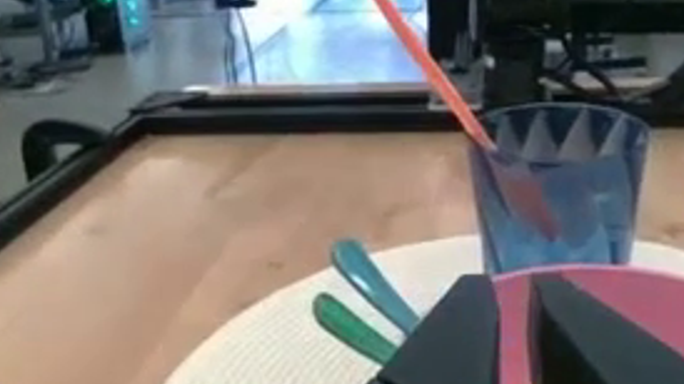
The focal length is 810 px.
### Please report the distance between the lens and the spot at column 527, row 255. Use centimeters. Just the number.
37.1

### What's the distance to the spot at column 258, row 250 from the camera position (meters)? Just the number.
0.553

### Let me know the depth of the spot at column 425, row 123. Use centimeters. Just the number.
75.9

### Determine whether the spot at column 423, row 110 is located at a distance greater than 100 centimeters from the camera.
no

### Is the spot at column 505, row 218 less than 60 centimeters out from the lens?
yes

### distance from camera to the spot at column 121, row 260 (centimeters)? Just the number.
55.5

